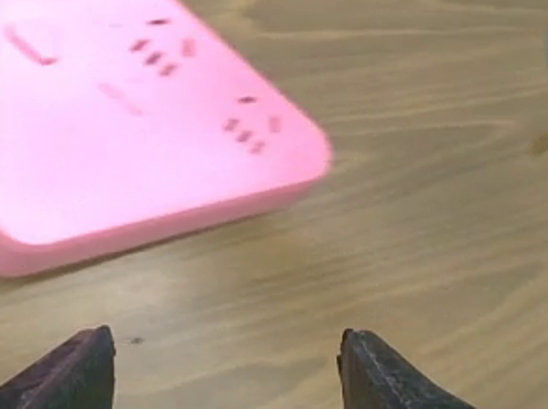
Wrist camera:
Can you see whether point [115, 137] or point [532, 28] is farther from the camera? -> point [532, 28]
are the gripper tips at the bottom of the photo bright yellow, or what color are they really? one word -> black
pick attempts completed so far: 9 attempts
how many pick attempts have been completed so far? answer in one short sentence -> 9 attempts have been completed so far.
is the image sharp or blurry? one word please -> blurry
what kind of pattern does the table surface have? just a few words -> wavy wood grain
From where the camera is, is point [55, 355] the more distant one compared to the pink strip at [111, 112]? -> No.
